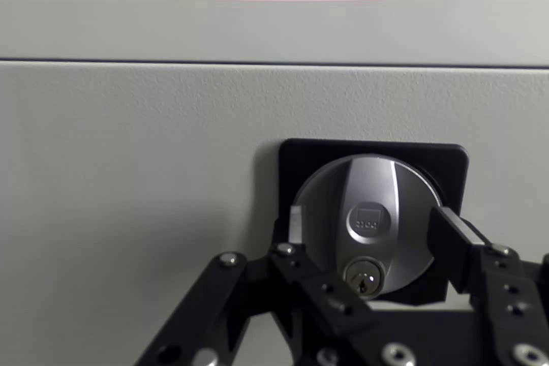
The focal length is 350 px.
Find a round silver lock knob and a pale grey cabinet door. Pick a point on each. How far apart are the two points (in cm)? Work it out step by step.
Round silver lock knob: at (369, 173), depth ≈ 17.1 cm
Pale grey cabinet door: at (132, 152), depth ≈ 19.8 cm
Difference across the image ≈ 13.0 cm
Depth difference = 19.8 - 17.1 = 2.7 cm
Straight-line distance = sqrt(difference across the image^2 + depth difference^2) = sqrt(13.0^2 + 2.7^2) = 13.3 cm
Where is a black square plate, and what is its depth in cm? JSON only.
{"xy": [450, 162], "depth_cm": 17.1}
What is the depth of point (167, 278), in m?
0.212
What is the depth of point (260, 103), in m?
0.186
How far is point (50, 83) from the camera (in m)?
0.196
